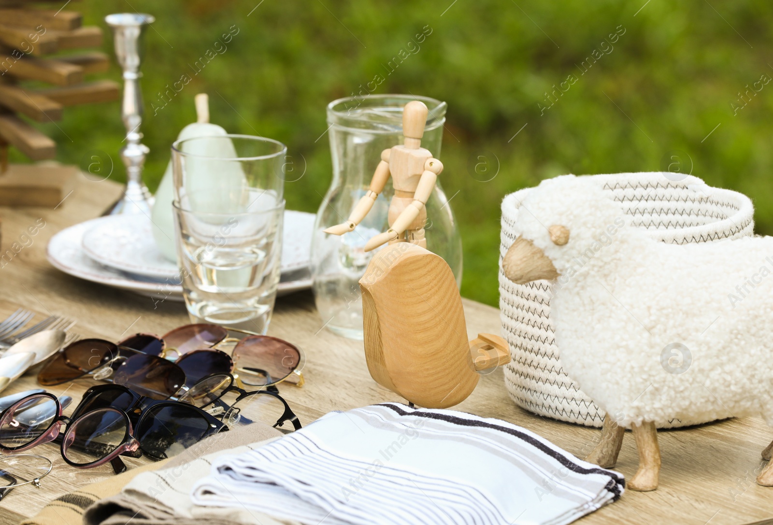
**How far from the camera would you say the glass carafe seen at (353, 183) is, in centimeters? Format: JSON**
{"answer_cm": 104.1}

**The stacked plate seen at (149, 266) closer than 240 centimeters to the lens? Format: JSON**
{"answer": true}

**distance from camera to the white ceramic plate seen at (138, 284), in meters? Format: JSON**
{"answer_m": 1.084}

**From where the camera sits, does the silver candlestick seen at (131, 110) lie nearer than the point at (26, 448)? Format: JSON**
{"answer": false}

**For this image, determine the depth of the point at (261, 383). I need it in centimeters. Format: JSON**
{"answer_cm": 96.5}

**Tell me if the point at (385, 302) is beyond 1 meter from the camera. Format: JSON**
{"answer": false}

